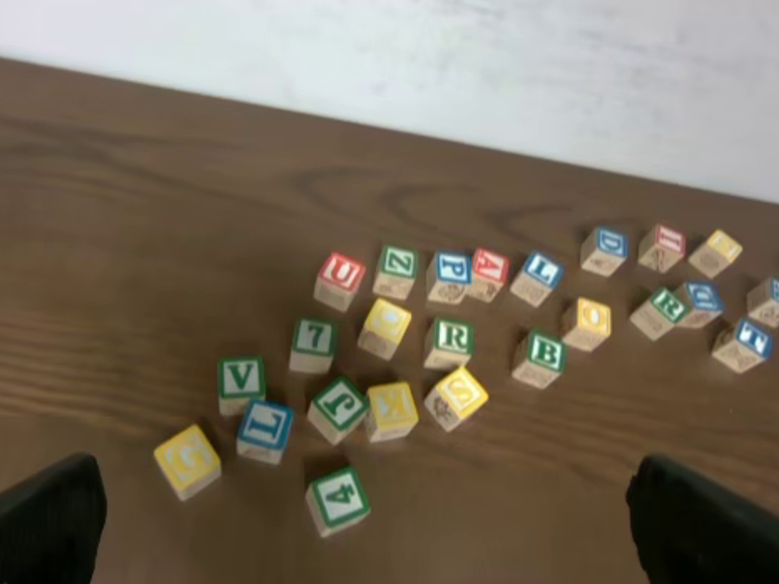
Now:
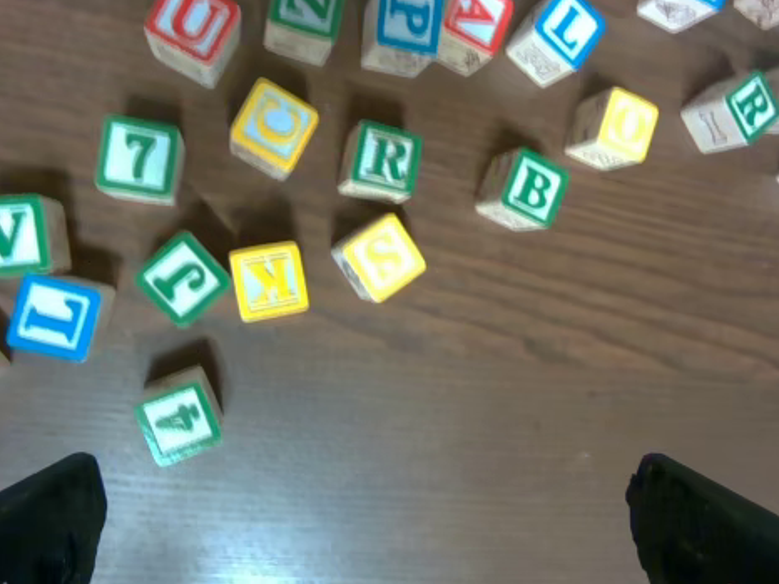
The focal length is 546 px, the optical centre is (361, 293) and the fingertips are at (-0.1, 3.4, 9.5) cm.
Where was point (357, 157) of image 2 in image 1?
[436, 337]
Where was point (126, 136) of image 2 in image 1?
[308, 326]
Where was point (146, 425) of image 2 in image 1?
[318, 498]
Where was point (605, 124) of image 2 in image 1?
[580, 316]
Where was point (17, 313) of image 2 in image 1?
[243, 421]
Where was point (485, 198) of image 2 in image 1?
[516, 366]
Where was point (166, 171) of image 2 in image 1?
[330, 344]
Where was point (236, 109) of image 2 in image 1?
[359, 323]
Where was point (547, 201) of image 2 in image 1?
[556, 359]
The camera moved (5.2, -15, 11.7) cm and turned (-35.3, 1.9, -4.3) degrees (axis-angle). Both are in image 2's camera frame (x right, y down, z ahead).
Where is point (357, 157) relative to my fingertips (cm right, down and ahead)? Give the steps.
In image 1: (436, 337)
Lens distortion: small
Without the rotation = (436, 337) rotated by (35.3, -1.9, 4.3) degrees = (437, -24)
Shift in y = -24 - 157 = -181 px
Pixels from centre = -24 - 293 = -317 px
Depth = (focal length * move down - pixels from centre * move ahead) / shift = (546 * (-15) - (-317) * 11.7) / (-181) = (-8190 - (-3708.9)) / (-181) = -4481.1 / (-181) = 24.8 cm
Right of the camera = (x - centre x) * depth / focal length = (357 - 361) * 24.8 / 546 = -0.2 cm
Down from the camera = (y - centre y) * depth / focal length = (157 - 293) * 24.8 / 546 = -6.2 cm
From the fingertips = (right, down, depth) - fingertips = (-0.2, -6.2, 24.8) - (-0.1, 3.4, 9.5) = (-0.1, -9.6, 15.3) cm
Is that point where the fingertips would close? no
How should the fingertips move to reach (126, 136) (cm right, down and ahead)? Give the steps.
In image 1: (308, 326)
Lens distortion: small
Without the rotation = (308, 326) rotated by (35.3, -1.9, 4.3) degrees = (290, -53)
Shift in y = -53 - 136 = -189 px
Pixels from centre = -53 - 293 = -346 px
Depth = (focal length * move down - pixels from centre * move ahead) / shift = (546 * (-15) - (-346) * 11.7) / (-189) = (-8190 - (-4048.2)) / (-189) = -4141.8 / (-189) = 21.9 cm
Right of the camera = (x - centre x) * depth / focal length = (126 - 361) * 21.9 / 546 = -9.4 cm
Down from the camera = (y - centre y) * depth / focal length = (136 - 293) * 21.9 / 546 = -6.3 cm
From the fingertips = (right, down, depth) - fingertips = (-9.4, -6.3, 21.9) - (-0.1, 3.4, 9.5) = (-9.3, -9.7, 12.4) cm
Is that point where the fingertips would close? no
